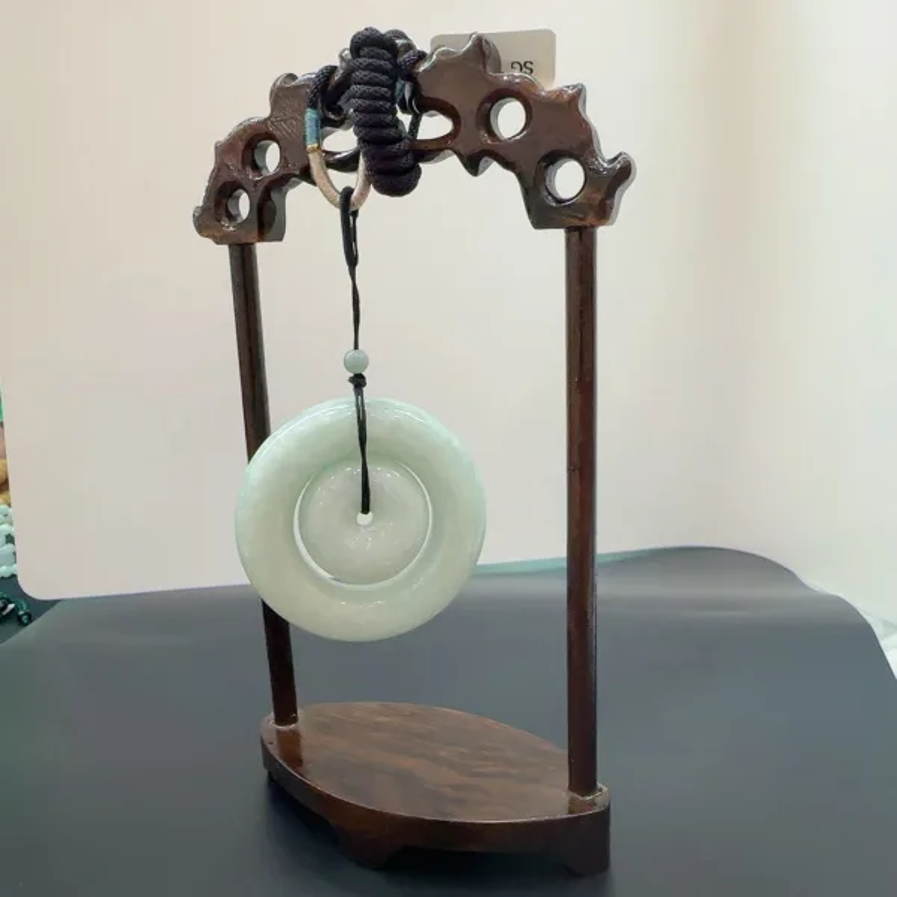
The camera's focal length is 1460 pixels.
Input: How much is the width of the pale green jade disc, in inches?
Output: 2.2 inches
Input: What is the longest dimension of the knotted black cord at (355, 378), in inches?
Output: 2.9 inches
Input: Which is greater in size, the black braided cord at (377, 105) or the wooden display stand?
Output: the wooden display stand
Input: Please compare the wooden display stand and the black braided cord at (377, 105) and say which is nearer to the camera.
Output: the black braided cord
